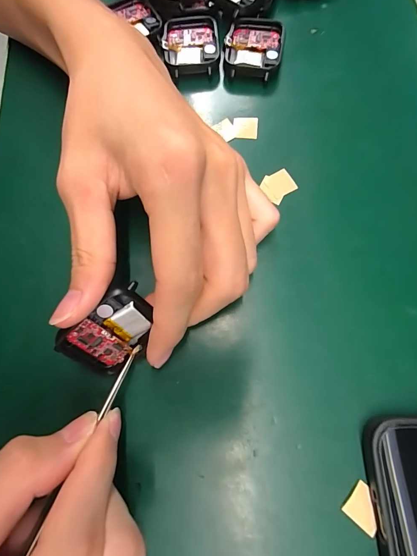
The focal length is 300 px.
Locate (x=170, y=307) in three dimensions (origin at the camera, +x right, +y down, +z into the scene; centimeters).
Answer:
(-1.6, 1.2, 12.3)

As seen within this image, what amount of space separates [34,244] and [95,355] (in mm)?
80

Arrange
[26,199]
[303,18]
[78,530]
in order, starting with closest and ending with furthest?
1. [78,530]
2. [26,199]
3. [303,18]

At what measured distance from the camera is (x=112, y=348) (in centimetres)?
14.8

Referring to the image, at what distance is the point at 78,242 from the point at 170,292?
0.151 feet

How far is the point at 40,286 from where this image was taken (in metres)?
0.17

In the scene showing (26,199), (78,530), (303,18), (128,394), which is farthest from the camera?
(303,18)

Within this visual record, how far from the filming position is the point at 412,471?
13.7cm

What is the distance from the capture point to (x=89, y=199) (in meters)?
0.13

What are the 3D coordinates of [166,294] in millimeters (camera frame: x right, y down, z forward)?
(-17, 6, 121)

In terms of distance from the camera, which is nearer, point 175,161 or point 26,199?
point 175,161

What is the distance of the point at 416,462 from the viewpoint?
0.14 metres

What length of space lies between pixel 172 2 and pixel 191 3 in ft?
0.04

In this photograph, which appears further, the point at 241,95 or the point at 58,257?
the point at 241,95

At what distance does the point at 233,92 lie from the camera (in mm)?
201

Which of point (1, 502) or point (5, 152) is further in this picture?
point (5, 152)

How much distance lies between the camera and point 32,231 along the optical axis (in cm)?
17.7

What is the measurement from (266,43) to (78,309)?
0.21 m

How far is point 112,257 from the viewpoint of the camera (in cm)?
13.0

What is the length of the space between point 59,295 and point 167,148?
11.3 centimetres

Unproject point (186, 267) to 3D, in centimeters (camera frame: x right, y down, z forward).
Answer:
(-0.9, -0.4, 11.7)

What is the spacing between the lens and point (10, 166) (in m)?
0.19
